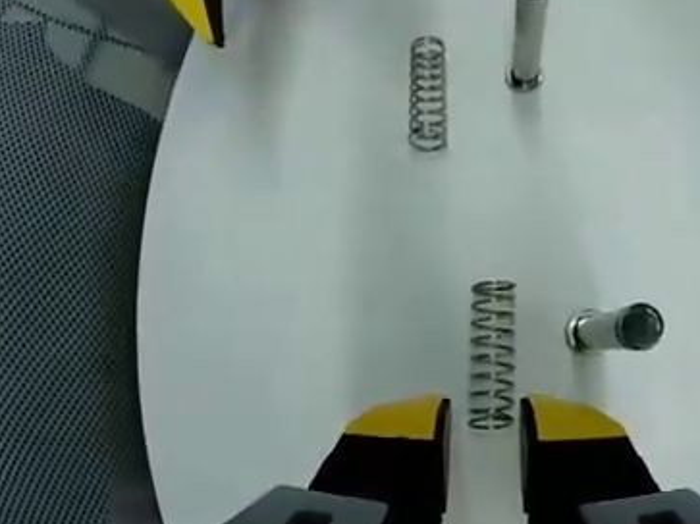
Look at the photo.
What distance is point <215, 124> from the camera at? roughly 8.1 in
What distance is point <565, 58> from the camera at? roughly 5.9 in
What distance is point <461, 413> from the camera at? roughly 5.3 in
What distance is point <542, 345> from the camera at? roughly 5.1 in
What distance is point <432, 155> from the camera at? roughly 6.3 in
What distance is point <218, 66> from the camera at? roughly 8.6 in
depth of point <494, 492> roughly 4.9 in
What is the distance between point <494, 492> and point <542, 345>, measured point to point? roughly 2.3 in
